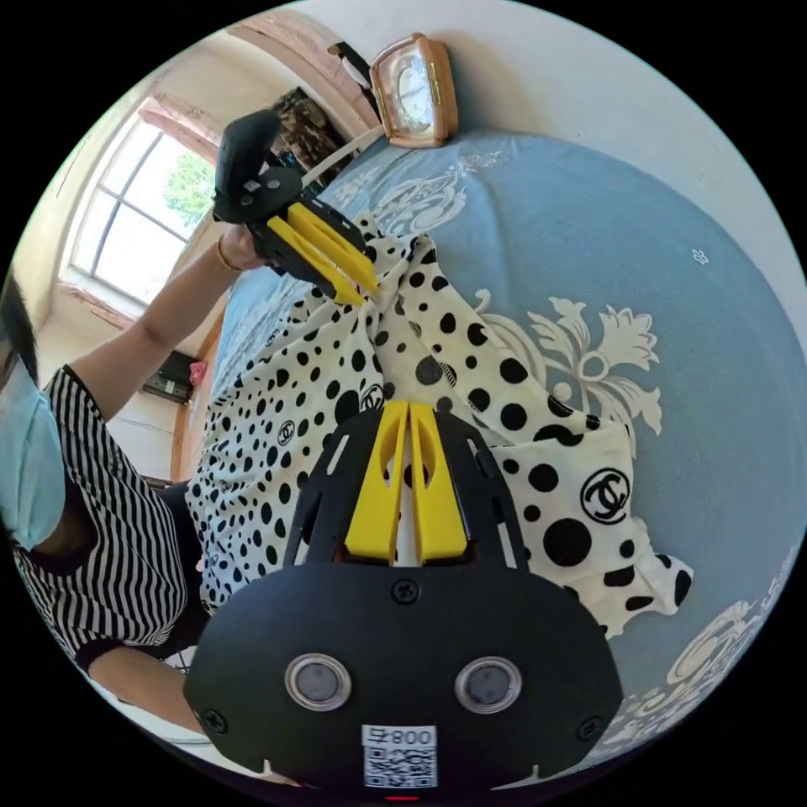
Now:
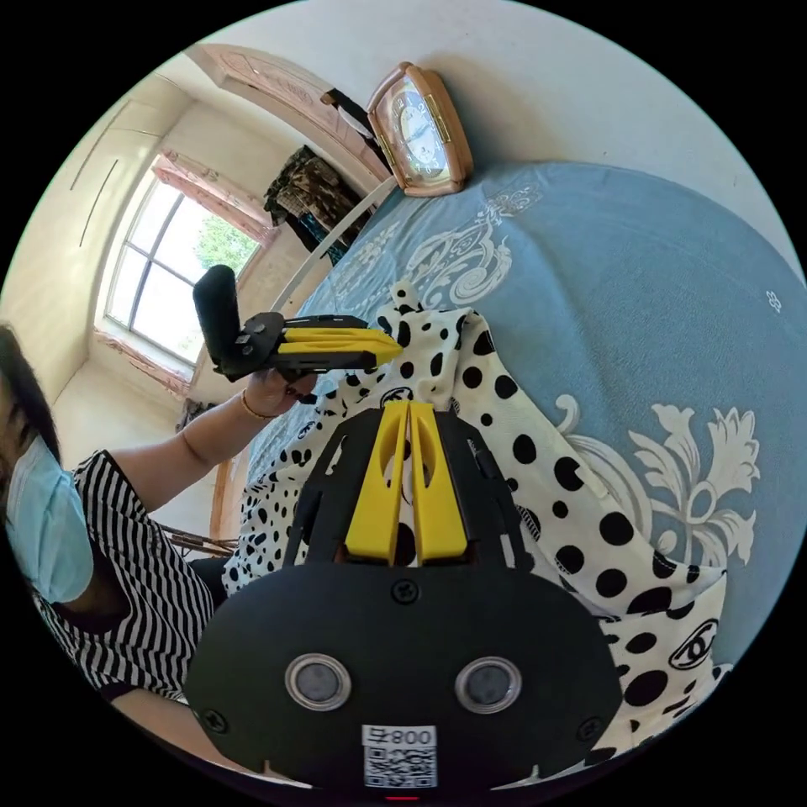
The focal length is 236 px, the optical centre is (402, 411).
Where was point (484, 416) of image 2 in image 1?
[422, 305]
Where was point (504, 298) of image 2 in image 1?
[451, 228]
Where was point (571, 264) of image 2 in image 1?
[509, 208]
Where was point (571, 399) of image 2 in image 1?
[486, 292]
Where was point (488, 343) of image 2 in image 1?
[433, 256]
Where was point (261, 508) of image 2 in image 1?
[225, 418]
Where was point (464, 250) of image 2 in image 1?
[429, 194]
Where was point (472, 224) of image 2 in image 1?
[442, 175]
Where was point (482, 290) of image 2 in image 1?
[436, 222]
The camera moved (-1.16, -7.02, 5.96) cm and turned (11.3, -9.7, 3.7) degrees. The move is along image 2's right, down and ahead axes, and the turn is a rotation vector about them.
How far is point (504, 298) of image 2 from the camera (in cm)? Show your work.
In image 1: (451, 228)
Lens distortion: too large to triangulate
Depth ≈ 21.4 cm
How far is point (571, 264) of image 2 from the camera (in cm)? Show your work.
In image 1: (509, 208)
Lens distortion: too large to triangulate
Depth ≈ 16.9 cm
